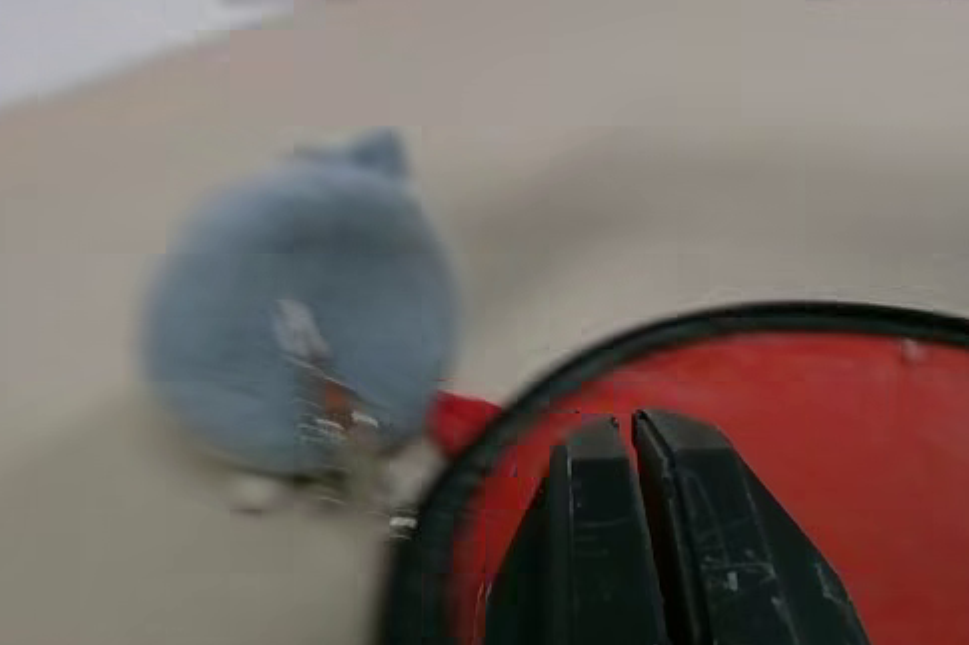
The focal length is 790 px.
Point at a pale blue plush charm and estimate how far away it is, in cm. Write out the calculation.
Position in the image: (306, 268)
Edges: (145, 375), (444, 261)
Apparent span = √((444 − 145)² + (375 − 261)²) = 320 px
Actual span ≈ 7.7 cm
Depth = focal length × actual span / apparent span = 790 × 7.7 / 320 = 19.0 cm
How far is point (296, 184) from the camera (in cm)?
17.8
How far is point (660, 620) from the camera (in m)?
0.06
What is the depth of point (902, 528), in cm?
16.2
